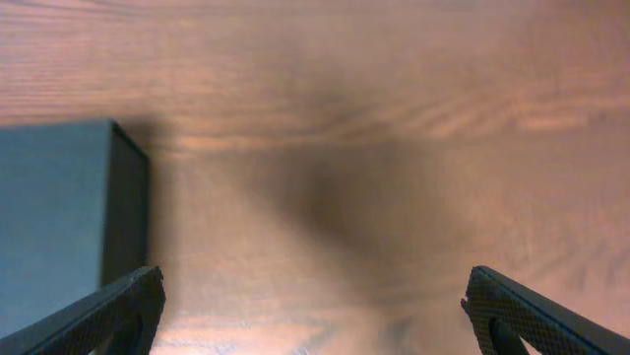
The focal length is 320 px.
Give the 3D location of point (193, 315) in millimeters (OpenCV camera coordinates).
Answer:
(-104, 122, 279)

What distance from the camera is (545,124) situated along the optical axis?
0.382 metres

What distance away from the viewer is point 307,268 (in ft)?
0.988

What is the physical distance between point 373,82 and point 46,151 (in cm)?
32.4

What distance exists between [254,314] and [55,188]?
184 mm

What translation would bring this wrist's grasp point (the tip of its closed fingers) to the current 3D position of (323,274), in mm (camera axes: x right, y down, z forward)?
(11, 58, 205)

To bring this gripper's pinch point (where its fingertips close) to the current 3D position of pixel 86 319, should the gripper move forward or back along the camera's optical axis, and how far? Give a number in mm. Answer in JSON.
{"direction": "back", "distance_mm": 30}

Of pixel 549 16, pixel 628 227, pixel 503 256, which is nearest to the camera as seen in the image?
pixel 503 256

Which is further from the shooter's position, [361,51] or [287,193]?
[361,51]

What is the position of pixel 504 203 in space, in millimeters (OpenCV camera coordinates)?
(206, 30, 340)

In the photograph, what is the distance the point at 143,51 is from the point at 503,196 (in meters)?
0.442

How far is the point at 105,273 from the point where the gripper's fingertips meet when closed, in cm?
19.1

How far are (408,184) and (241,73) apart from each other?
0.749ft

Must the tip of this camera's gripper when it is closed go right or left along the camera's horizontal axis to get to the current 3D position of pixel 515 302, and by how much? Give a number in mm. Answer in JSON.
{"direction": "right", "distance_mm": 48}

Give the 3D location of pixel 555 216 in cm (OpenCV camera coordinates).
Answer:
(26.2, 4.3, 34.0)

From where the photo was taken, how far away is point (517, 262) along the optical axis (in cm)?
31.8

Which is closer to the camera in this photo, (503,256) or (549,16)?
(503,256)

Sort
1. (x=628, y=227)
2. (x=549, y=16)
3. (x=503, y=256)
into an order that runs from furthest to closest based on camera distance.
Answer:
(x=549, y=16)
(x=628, y=227)
(x=503, y=256)

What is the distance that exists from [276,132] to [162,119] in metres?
0.123

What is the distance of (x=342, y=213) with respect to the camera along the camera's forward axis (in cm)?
32.3

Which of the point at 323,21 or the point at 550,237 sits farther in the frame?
the point at 323,21

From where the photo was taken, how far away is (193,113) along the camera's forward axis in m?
0.351

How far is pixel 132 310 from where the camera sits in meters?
0.081

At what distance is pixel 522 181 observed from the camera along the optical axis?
0.351 m

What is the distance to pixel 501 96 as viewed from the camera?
39.3 cm

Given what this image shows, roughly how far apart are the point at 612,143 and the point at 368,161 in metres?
0.302

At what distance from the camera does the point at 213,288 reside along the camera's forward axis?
0.947 ft
